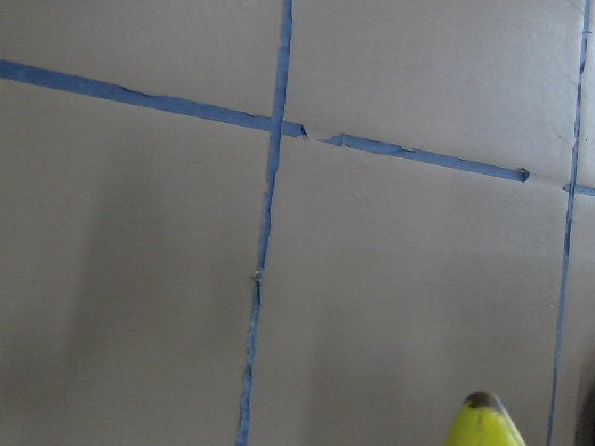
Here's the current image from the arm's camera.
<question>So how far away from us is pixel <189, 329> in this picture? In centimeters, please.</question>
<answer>34.6 cm</answer>
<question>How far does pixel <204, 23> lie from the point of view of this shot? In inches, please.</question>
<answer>13.4 in</answer>
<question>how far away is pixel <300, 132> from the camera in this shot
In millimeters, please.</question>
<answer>389 mm</answer>
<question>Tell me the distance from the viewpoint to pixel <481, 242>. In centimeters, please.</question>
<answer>51.6 cm</answer>
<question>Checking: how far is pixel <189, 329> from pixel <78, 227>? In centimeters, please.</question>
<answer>9.8 cm</answer>
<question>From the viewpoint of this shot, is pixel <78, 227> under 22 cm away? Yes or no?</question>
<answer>No</answer>
